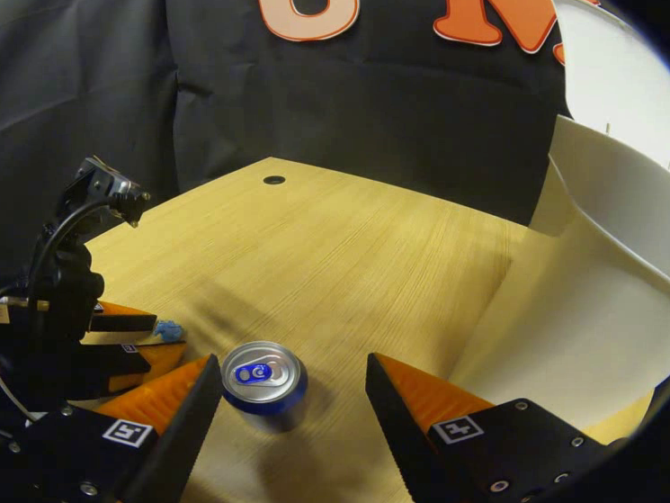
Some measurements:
> From where the camera is, is point (383,113) the more distant one compared to point (263,138)? Return a boolean.
False
> From where the camera is, is point (111,147) the more distant one compared to point (180,376)? Return a boolean.
True
> From where the camera is, is point (184,130) the more distant one compared to point (167,270)? Return a boolean.
True
